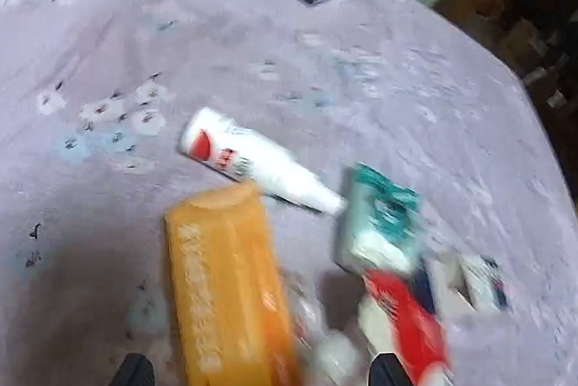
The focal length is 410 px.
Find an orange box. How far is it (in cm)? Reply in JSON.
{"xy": [233, 314], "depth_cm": 16.9}
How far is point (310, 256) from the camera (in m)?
0.241
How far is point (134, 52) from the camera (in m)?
0.259
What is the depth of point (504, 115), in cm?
48.3
